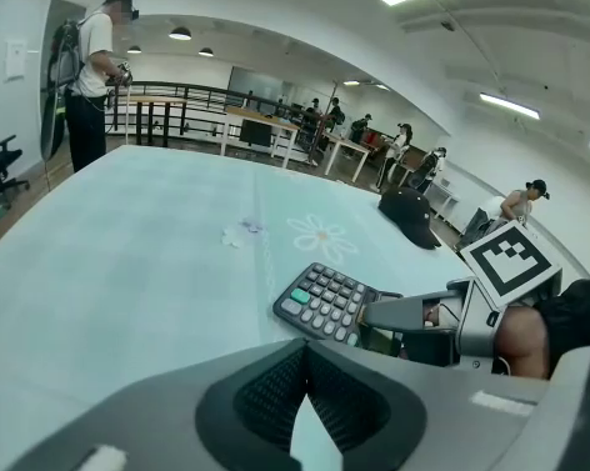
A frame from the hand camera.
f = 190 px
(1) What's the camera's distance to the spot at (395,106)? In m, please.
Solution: 4.888 meters
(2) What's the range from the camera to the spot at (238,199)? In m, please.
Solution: 0.398 meters
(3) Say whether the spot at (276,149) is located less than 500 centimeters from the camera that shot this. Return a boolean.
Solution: true
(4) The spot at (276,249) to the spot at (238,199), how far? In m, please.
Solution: 0.166 meters
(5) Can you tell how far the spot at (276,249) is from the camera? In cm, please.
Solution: 30.5 centimeters
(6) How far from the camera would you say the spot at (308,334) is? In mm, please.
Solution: 191 millimeters
